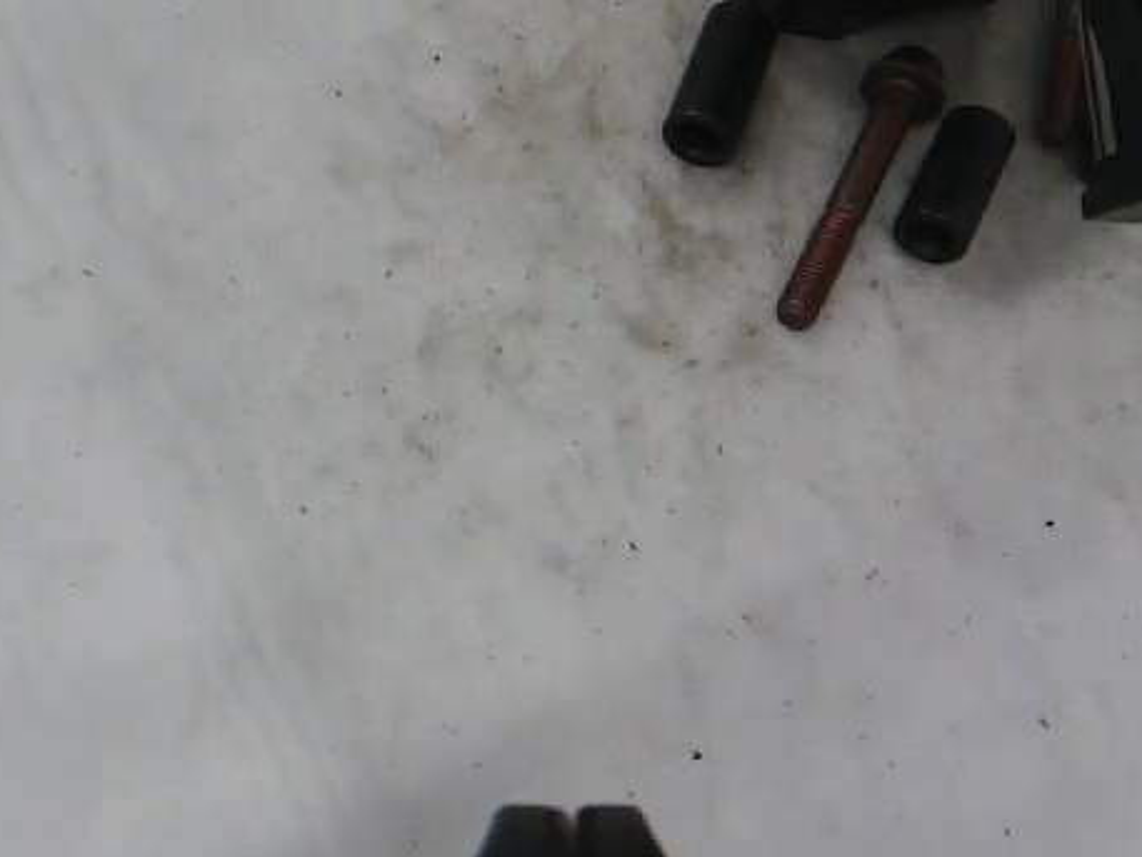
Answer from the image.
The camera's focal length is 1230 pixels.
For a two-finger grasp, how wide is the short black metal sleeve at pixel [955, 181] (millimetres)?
16 mm
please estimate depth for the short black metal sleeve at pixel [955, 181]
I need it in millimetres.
286 mm
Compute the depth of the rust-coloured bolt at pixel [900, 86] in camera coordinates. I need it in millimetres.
292 mm
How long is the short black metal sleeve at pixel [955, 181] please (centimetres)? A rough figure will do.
4 cm
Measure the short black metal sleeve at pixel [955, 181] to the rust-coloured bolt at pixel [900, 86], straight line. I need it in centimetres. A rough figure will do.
3 cm
